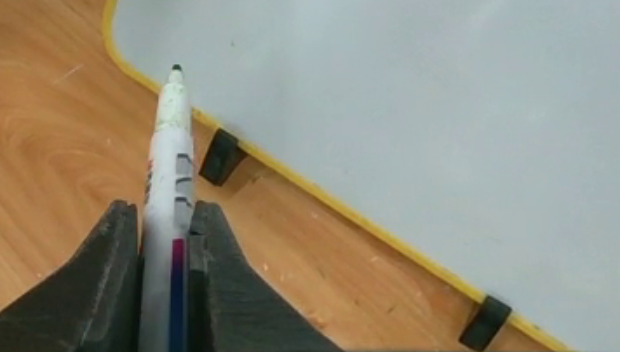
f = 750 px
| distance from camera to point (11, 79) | 44.2 cm |
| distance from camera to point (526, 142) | 34.6 cm |
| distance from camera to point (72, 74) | 44.6 cm |
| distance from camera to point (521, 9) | 32.1 cm |
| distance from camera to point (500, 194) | 36.1 cm |
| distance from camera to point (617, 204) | 34.2 cm |
